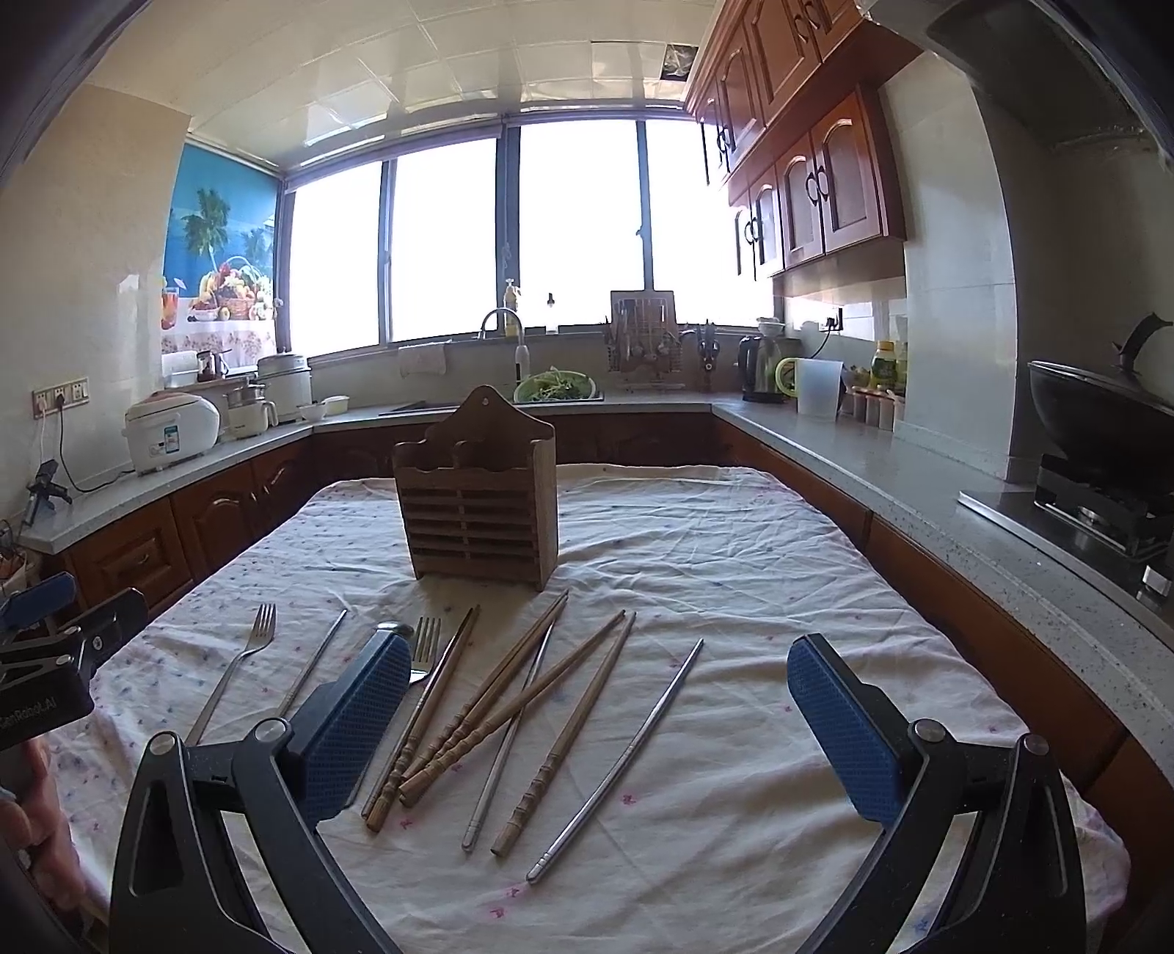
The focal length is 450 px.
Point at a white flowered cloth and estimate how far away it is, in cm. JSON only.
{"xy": [727, 839], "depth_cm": 16.6}
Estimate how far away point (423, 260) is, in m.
1.938
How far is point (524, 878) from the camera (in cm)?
15.2
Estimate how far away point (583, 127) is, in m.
1.699
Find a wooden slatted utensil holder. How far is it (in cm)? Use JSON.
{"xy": [478, 505], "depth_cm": 40.2}
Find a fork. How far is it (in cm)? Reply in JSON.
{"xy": [266, 617], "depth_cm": 33.5}
